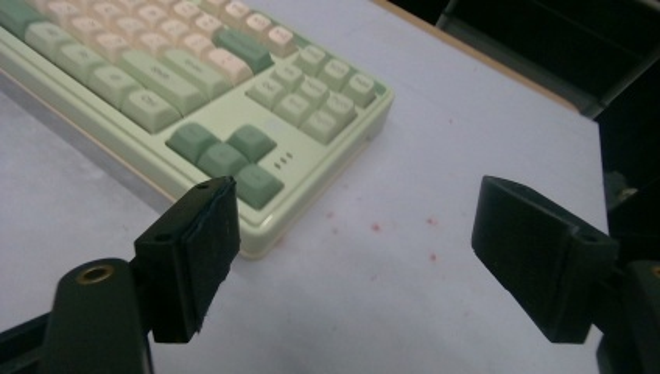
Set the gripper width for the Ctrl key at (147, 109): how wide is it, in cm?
2.3 cm
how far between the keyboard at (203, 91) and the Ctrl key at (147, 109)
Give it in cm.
3.3 cm
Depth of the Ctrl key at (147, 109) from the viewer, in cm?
16.1 cm
